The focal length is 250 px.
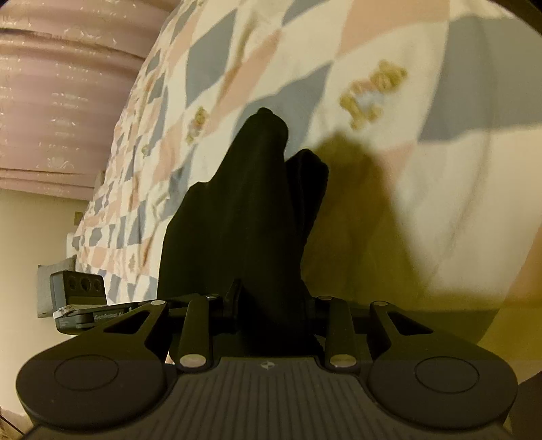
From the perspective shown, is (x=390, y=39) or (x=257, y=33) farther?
(x=257, y=33)

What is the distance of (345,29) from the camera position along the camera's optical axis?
21.1 centimetres

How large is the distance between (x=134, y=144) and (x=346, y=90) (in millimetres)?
817

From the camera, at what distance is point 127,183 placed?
801 millimetres

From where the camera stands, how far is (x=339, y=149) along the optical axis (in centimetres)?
22.2

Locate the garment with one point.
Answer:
(244, 217)

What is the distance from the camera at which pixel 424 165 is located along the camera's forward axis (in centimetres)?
16.3

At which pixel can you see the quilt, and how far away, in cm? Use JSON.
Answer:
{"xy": [440, 190], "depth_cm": 15.3}

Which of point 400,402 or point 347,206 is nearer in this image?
point 400,402

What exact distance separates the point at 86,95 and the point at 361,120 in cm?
206.3

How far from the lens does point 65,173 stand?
1754mm

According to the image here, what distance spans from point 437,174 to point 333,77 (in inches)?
6.04

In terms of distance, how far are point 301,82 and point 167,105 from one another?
1.335 ft

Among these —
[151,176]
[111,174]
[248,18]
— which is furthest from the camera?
[111,174]

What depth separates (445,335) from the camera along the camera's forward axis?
0.189ft

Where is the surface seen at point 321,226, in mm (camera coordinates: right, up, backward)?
(51, 7, -232)

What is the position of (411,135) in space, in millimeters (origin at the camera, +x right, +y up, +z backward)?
(117, 79, -171)

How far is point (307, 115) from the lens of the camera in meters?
0.252

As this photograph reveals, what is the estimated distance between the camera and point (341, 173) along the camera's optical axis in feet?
0.721
